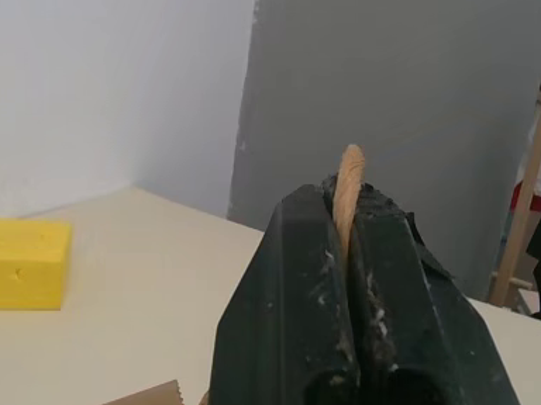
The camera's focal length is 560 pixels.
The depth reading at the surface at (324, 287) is 6 cm.
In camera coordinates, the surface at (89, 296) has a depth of 53 cm.
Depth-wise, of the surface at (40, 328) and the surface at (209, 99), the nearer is the surface at (40, 328).
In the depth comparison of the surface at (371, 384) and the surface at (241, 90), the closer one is the surface at (371, 384).
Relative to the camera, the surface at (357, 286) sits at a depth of 7 cm.
